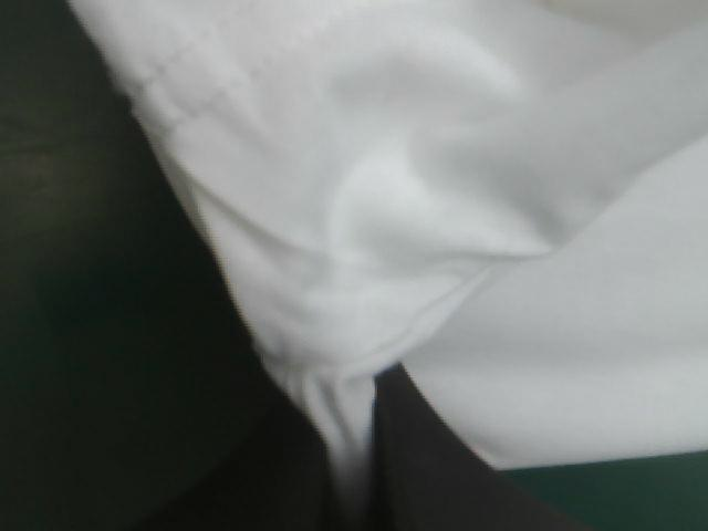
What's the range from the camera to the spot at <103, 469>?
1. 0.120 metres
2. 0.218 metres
1
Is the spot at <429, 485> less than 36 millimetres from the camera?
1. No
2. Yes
1
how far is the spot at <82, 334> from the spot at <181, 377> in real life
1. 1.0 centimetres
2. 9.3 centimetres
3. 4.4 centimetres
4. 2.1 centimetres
4
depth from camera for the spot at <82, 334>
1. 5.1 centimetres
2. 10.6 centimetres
2
